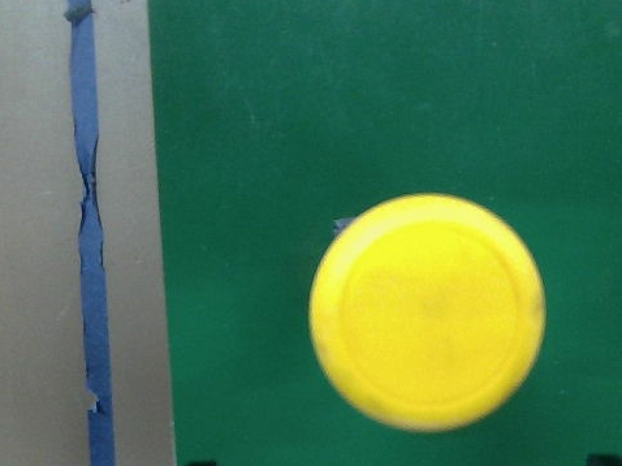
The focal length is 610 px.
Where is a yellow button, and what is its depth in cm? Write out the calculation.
Location: (427, 298)
Edge pixels: (427, 194), (427, 430)
Apparent size = 430 - 194 = 236 px
Real size ~ 5.1 cm
Depth = focal length * real size / apparent size = 610 * 5.1 / 236 = 13.2 cm
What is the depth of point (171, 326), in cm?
16.9
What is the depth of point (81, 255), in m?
0.24
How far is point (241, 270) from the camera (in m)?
0.17
